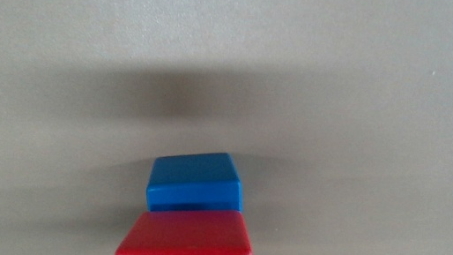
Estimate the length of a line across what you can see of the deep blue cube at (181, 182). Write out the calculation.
Actual span ≈ 4.9 cm
Edges: (148, 182), (240, 182)
Span in the image = 240 − 148 = 92 px
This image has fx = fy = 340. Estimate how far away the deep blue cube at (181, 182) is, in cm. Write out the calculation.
Distance from the camera = focal length × actual span / span in the image = 340 × 4.9 / 92 = 18.1 cm
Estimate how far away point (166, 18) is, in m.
0.193
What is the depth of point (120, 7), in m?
0.190
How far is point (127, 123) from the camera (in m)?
0.211
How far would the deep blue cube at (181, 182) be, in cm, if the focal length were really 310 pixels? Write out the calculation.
Distance from the camera = focal length × actual span / span in the image = 310 × 4.9 / 92 = 16.5 cm
